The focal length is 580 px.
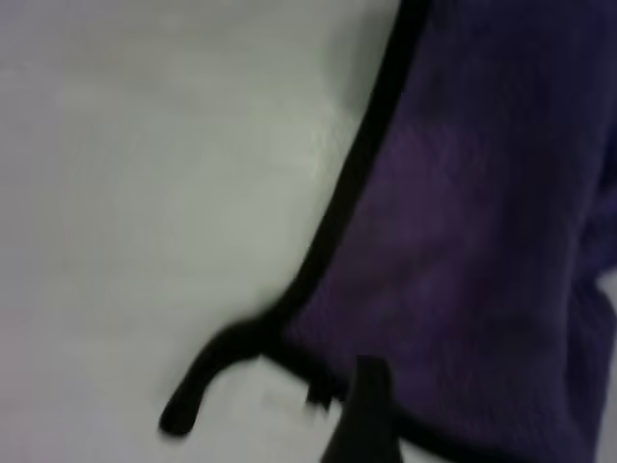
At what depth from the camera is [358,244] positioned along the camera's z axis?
0.18m

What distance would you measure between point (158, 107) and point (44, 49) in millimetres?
38

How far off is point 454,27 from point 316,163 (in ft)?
0.18

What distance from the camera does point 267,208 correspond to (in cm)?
18.8

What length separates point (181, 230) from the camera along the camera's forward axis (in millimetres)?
191

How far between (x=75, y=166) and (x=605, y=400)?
0.18 meters

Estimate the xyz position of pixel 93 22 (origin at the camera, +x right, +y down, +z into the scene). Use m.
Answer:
(-0.064, -0.065, 0.180)

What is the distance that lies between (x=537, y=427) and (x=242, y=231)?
0.11m

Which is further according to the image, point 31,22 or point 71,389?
point 71,389

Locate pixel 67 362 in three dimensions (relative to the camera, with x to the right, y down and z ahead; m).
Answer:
(-0.080, 0.043, 0.200)

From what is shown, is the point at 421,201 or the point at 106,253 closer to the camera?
the point at 421,201

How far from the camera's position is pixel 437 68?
16.6cm

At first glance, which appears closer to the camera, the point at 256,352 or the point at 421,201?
the point at 421,201

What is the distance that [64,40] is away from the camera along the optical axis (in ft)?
0.60

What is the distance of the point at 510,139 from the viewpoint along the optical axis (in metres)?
0.17

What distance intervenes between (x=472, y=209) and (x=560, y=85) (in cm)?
4.1

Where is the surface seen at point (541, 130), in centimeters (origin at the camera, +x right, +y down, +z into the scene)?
(6.7, -3.0, 16.6)

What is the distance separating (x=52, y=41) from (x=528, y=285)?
0.16 m

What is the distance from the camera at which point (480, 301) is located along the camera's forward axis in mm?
177

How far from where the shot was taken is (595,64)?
0.16m

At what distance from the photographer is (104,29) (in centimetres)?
18.1
